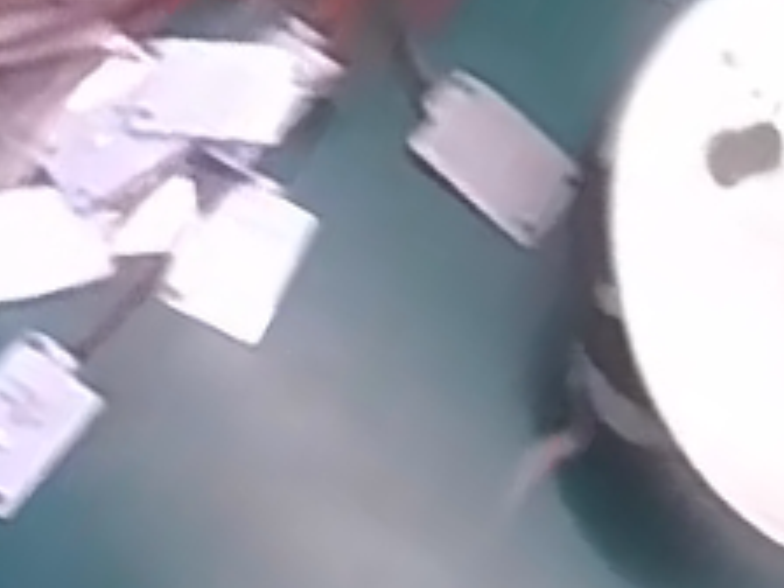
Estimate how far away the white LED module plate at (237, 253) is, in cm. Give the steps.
Opposite edges: (273, 185), (201, 324)
Real span ≈ 3.7 cm
Span in the image = sqrt((273 - 201)^2 + (324 - 185)^2) = 157 px
Focal length ≈ 1980 px
Depth = focal length * real span / span in the image = 1980 * 3.7 / 157 = 46.7 cm
